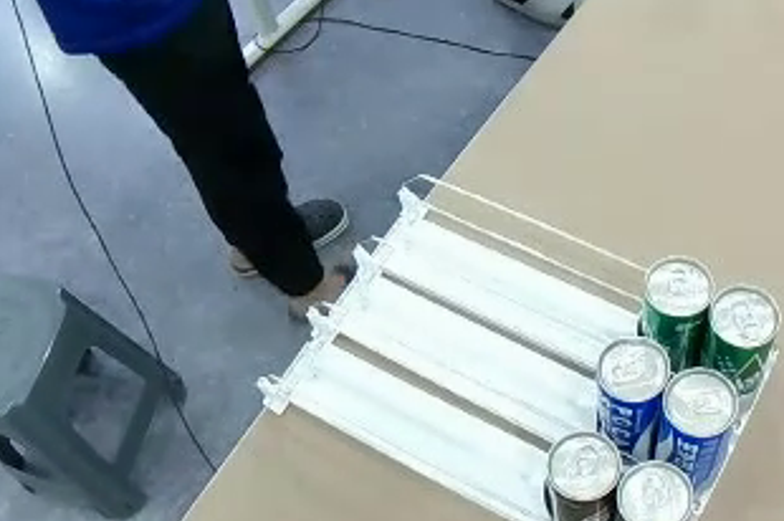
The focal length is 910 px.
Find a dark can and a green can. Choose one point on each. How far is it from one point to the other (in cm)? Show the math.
Dark can: pixel (585, 466), depth ≈ 61.4 cm
Green can: pixel (676, 284), depth ≈ 65.8 cm
Offset in the image plane ≈ 14.4 cm
Depth offset = 65.8 - 61.4 = 4.4 cm
Total distance = √(offset in the image plane² + depth offset²) = √(14.4² + 4.4²) = 15.1 cm
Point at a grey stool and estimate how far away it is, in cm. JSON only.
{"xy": [24, 342], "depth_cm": 139.8}
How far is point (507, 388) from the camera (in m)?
0.78
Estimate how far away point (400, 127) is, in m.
2.14
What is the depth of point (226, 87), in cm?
130.3
